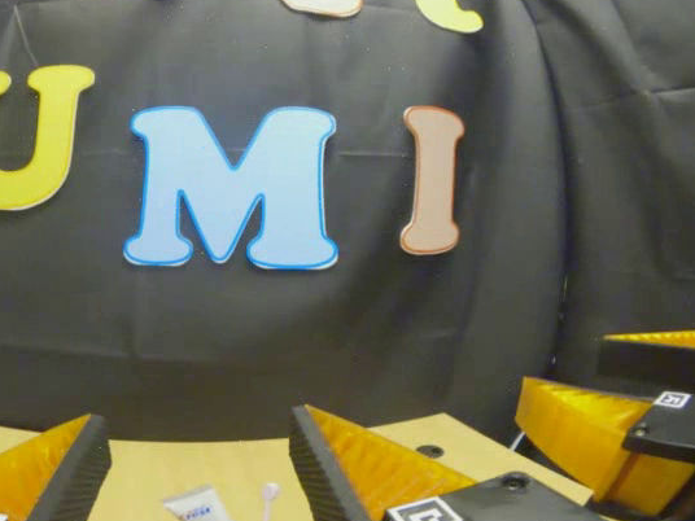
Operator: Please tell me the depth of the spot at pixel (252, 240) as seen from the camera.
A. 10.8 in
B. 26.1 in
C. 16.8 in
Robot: B
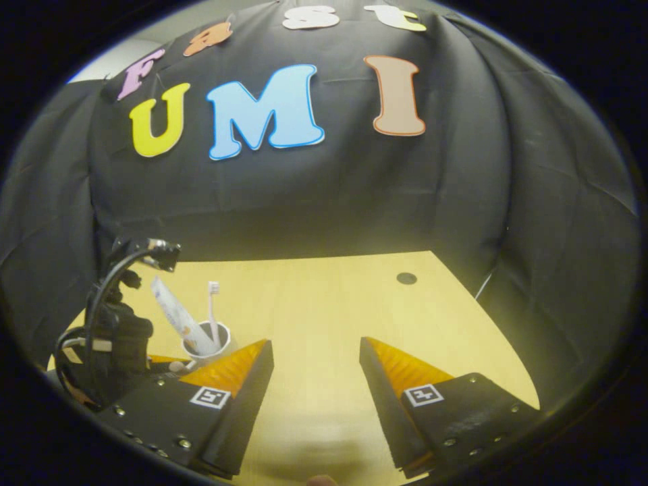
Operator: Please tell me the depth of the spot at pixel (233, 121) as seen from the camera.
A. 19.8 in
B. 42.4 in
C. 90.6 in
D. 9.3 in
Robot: A
